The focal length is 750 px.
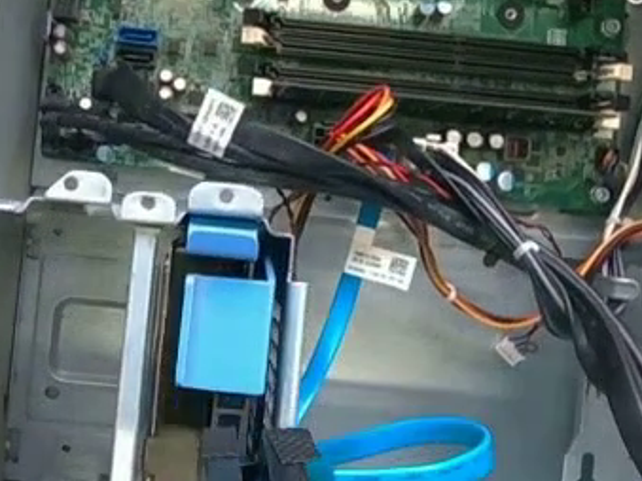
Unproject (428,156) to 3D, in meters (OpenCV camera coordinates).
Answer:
(0.038, -0.030, 0.276)

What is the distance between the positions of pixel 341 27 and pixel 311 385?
0.14m

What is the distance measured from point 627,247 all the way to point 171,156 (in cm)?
18.5

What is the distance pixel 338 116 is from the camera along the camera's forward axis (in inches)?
12.35

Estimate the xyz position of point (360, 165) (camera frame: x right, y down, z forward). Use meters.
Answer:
(0.014, -0.027, 0.275)

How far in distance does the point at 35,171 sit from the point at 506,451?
0.24 metres

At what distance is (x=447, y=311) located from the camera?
1.138 feet

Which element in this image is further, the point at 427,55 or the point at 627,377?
the point at 427,55

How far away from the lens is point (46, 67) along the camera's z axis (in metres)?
0.30

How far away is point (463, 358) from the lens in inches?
13.73

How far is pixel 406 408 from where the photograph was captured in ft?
1.13

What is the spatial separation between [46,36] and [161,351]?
0.17 metres

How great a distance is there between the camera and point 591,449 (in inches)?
11.62

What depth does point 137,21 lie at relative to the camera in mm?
305

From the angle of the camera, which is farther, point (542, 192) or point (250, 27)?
point (542, 192)

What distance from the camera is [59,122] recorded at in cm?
26.7

